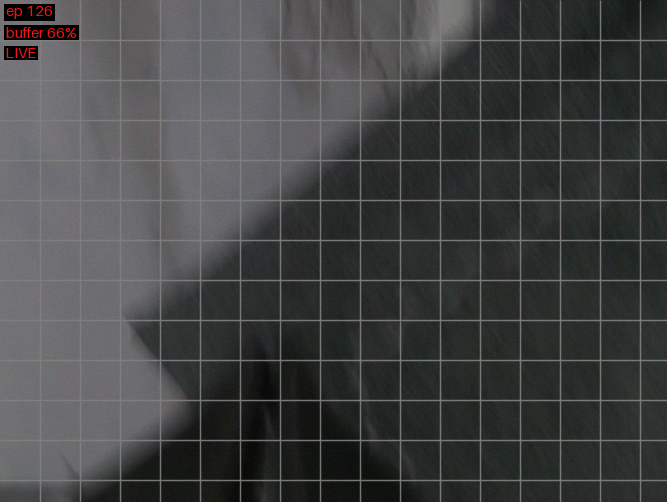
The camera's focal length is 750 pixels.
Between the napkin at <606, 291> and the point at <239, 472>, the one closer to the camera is the point at <239, 472>.
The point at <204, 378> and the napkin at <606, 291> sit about 10 cm from each other.
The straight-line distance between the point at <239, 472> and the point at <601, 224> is 11 cm.
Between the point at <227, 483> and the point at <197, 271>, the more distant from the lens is the point at <197, 271>.
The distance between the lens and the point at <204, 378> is 18 cm.
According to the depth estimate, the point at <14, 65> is 19 cm from the camera.
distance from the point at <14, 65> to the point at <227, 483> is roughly 15 cm
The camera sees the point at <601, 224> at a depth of 17 cm.
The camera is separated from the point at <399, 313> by 17 cm.
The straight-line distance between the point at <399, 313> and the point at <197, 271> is 5 cm.
